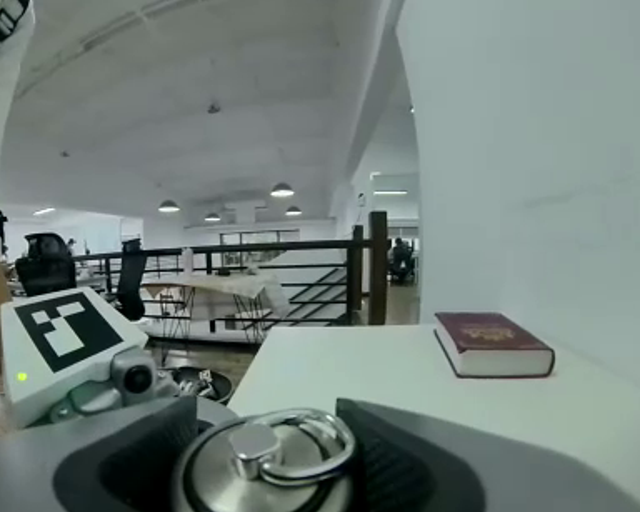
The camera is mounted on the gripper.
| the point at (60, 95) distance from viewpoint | 2.134 m |
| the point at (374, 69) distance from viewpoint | 1.591 m |
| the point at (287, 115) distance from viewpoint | 4.220 m |
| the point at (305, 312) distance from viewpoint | 2.943 m |
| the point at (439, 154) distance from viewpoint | 1.008 m |
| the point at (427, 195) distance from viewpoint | 1.162 m |
